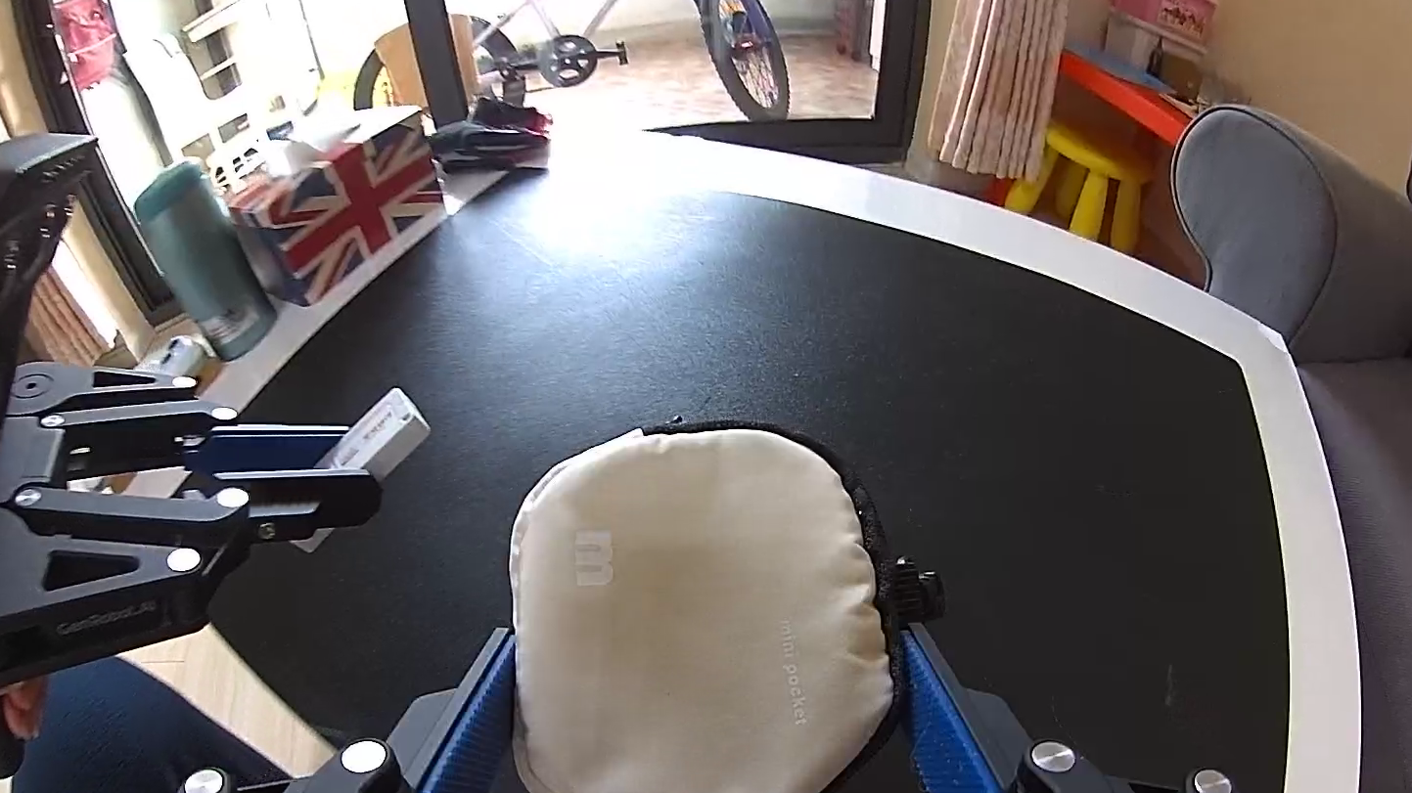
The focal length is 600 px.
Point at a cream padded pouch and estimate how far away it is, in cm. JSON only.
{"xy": [700, 634], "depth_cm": 10.5}
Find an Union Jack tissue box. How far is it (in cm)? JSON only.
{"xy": [352, 208], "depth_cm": 37.6}
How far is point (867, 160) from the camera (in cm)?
135.6
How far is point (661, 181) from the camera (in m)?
0.445
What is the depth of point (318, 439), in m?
0.160
